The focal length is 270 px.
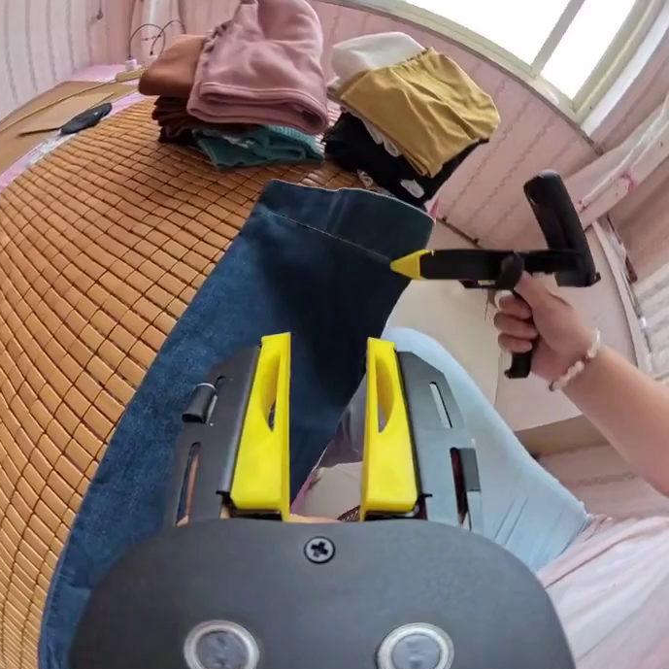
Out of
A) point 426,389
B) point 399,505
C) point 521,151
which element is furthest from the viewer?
point 521,151

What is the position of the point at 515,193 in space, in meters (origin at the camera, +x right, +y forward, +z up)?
(1.033, 1.250, 0.805)

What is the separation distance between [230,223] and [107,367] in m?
0.27

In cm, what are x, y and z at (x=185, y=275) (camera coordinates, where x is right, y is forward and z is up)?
(-19.9, 33.2, 7.9)

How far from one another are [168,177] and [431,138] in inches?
18.77

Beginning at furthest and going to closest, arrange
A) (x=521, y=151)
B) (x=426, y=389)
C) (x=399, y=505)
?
(x=521, y=151), (x=426, y=389), (x=399, y=505)

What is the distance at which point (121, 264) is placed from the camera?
12.22 inches

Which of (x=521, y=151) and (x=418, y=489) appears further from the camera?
(x=521, y=151)

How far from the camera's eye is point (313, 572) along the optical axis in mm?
41

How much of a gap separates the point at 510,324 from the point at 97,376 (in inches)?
17.29

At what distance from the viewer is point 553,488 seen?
0.726 ft

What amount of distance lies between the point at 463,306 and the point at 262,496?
145.8cm

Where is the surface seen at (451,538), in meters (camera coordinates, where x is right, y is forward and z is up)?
(0.025, 0.046, -0.043)

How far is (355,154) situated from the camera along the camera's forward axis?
1.637 ft

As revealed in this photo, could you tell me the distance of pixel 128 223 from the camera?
34.0cm

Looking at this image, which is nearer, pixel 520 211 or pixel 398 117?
pixel 398 117

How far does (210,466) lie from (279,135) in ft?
1.88

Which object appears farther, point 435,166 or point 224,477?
point 435,166

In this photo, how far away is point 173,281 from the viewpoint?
32.4 centimetres

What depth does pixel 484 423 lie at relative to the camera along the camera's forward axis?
27.2cm

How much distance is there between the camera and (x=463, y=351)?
1.21 meters

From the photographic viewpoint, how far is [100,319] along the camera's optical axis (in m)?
0.27

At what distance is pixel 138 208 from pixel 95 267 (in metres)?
0.13
